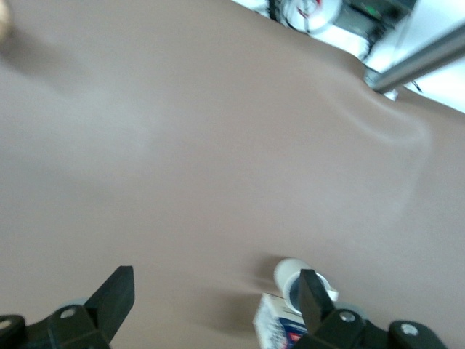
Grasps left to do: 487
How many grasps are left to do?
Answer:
487 grasps
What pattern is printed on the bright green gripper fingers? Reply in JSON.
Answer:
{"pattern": null, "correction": "The gripper fingers are black, not bright green, and no printed pattern is visible on them."}
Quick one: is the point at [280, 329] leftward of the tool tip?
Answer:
nope
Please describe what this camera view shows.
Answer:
A mostly bare, smooth tan surface fills the view, with two black gripper fingers reaching in from the bottom. By the right finger are a white rounded object and a white item with blue and red printing. Beyond the surface at the top right are a metal pole, some cables and dark equipment.
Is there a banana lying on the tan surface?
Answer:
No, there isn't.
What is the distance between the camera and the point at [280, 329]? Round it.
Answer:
19 inches
